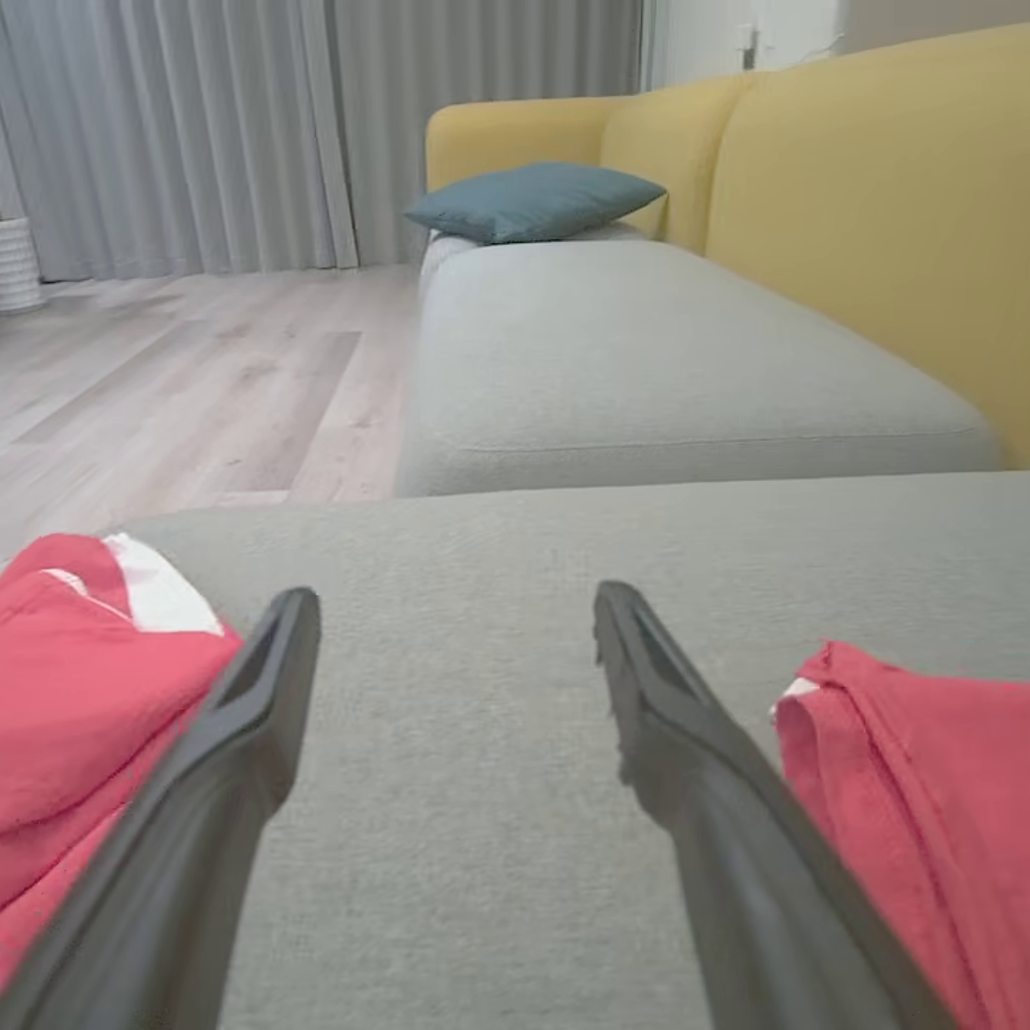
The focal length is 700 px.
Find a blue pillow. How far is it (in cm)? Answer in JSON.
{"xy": [540, 202], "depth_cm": 158.5}
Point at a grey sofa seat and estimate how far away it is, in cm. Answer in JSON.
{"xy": [621, 369], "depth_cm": 70.0}
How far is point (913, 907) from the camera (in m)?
0.164
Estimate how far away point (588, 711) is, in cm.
27.2
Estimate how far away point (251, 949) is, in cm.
20.2
